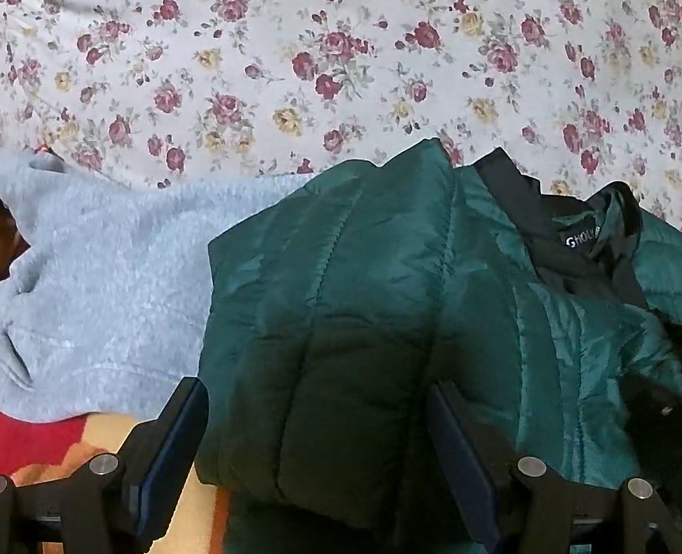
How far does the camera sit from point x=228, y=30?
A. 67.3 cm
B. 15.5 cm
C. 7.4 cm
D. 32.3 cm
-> D
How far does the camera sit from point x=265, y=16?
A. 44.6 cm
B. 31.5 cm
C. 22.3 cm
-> B
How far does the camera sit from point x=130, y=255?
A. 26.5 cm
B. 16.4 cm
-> A
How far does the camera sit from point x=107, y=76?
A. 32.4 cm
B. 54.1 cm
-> A
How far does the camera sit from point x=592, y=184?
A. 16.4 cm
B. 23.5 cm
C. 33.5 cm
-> C
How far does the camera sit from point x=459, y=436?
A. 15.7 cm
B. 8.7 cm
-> B
